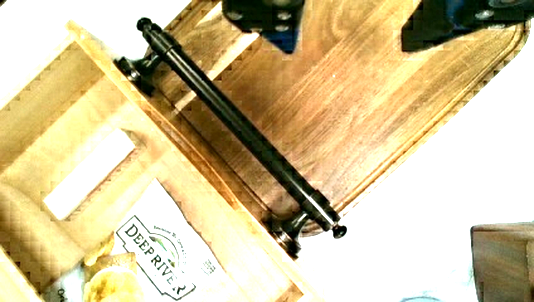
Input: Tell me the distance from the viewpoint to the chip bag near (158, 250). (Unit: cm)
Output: 40.9 cm
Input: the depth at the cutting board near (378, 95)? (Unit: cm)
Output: 44.7 cm
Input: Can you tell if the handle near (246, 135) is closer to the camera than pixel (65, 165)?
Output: Yes
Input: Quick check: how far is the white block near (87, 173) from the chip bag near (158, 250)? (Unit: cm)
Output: 11.2 cm
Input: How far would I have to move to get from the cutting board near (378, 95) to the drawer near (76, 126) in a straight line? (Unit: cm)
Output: 35.3 cm
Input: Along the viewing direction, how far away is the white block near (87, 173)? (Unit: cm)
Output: 41.3 cm
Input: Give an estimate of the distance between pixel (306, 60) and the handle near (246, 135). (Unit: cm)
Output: 13.3 cm
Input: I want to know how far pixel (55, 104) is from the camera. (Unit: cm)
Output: 43.8 cm
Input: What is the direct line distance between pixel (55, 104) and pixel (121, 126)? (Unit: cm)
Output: 7.3 cm
